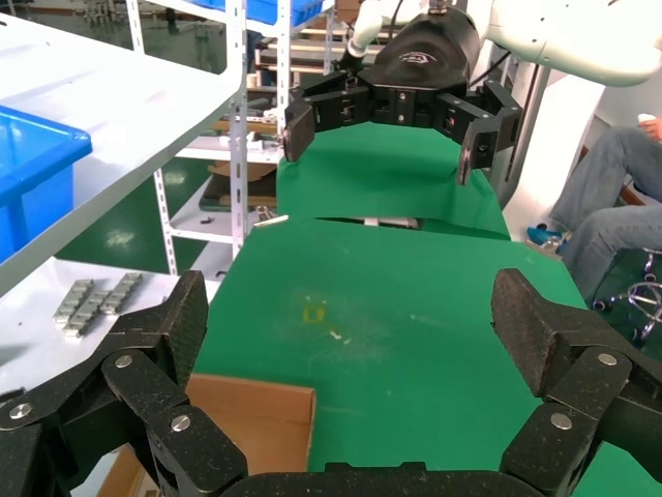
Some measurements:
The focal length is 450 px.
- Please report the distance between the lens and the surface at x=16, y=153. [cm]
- It's roughly 36.5 centimetres from the lens.
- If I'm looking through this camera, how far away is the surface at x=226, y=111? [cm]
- Roughly 66.6 centimetres.
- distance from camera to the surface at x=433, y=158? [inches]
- Maybe 56.6 inches.
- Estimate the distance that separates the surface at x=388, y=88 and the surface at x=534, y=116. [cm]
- It comes to 164.9 centimetres.
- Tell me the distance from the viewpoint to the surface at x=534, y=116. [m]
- I'd say 1.743 metres.
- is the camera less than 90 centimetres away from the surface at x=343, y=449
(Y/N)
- Y.
